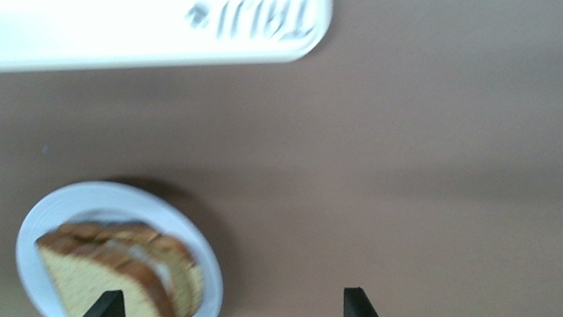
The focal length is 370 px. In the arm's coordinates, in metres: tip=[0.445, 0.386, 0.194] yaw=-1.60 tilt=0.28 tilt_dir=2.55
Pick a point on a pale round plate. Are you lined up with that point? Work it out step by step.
Pale round plate: at (101, 201)
Going straight down, the gripper lands at: (278, 151)
Error right in the image ≈ -0.166 m
Error up in the image ≈ -0.047 m
Image right, in the arm's axes = (cos(yaw), sin(yaw)) = (cos(-1.60), sin(-1.60)) = (-0.029, -1.000)
Image up, in the arm's axes = (-sin(yaw), cos(yaw)) = (1.000, -0.029)
Move = error right · image right + error up · image up = -0.166 · (-0.029, -1.000) + (-0.047) · (1.000, -0.029) = (-0.042, 0.167) m
New position = tip + move = (0.445, 0.386) + (-0.042, 0.167) = (0.403, 0.553) m
Length of the move = √((-0.042)² + 0.167²) = 0.172 m
Lined up (within 0.02 m)? 0.172 ≥ 0.02, so no
